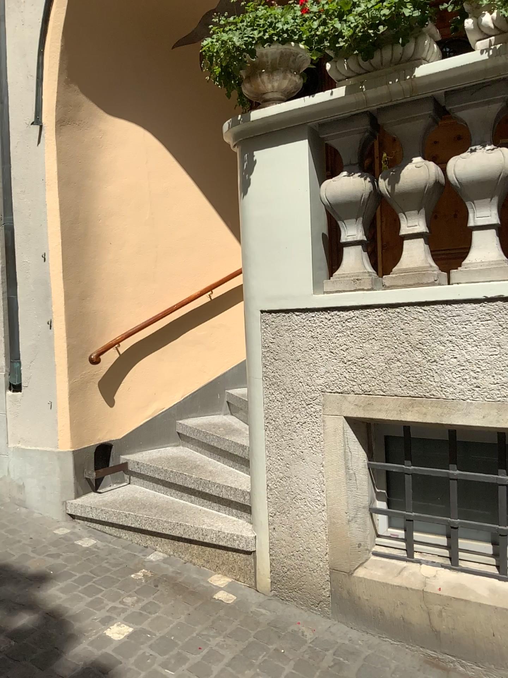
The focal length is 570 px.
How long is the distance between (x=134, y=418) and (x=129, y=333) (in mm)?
585

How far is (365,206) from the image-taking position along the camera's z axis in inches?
97.9

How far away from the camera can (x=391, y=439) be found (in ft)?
8.65

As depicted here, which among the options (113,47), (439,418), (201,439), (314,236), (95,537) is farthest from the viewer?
(113,47)

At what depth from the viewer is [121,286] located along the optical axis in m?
3.84

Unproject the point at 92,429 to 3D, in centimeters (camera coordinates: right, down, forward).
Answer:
(-106, 60, 368)

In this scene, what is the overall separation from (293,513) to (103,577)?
102 centimetres

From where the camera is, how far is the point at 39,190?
138 inches

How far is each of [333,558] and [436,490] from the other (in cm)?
56

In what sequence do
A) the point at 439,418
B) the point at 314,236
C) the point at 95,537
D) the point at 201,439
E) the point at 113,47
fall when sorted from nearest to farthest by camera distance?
the point at 439,418, the point at 314,236, the point at 95,537, the point at 201,439, the point at 113,47

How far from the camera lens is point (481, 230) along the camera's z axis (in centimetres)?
225

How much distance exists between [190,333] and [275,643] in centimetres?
223

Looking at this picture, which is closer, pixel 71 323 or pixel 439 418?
pixel 439 418

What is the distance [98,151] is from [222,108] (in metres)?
1.06

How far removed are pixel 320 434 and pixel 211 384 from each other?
5.57ft

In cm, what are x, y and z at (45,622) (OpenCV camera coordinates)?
(-91, 123, 244)

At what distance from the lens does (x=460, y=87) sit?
2191mm

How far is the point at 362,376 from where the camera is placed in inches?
97.1

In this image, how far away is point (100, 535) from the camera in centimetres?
329

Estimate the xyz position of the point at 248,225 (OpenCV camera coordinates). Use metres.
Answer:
(-0.03, -0.54, 2.75)

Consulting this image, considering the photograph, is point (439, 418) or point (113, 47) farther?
point (113, 47)

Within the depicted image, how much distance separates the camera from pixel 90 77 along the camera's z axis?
12.0ft

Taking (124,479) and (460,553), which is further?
(124,479)
